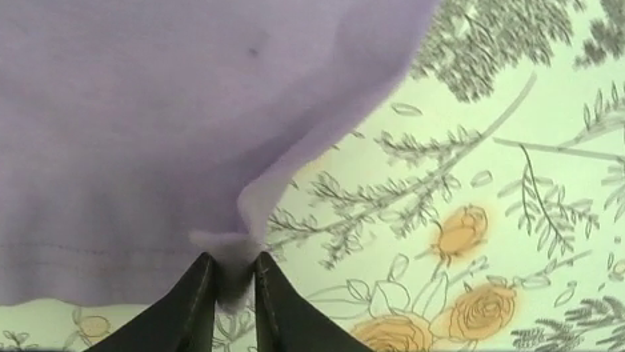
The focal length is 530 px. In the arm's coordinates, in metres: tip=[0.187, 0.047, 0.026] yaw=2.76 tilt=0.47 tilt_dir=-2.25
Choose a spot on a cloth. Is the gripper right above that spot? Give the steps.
Cloth: at (80, 72)
Spot straight below the gripper: (228, 242)
Offset right in the picture ≈ -0.038 m
Offset up in the picture ≈ 0.053 m
Picture right, in the arm's axes = (cos(yaw), sin(yaw)) = (cos(2.76), sin(2.76)) = (-0.928, 0.372)
Picture up, in the arm's axes = (-sin(yaw), cos(yaw)) = (-0.372, -0.928)
Move = offset right × picture right + offset up × picture up = -0.038 × (-0.928, 0.372) + 0.053 × (-0.372, -0.928) = (0.016, -0.063) m
Goal = tip + move = (0.187, 0.047) + (0.016, -0.063) = (0.203, -0.016) m
Distance to move = √(0.016² + (-0.063)²) = 0.065 m
Lined up (within 0.02 m)? 0.065 ≥ 0.02, so no
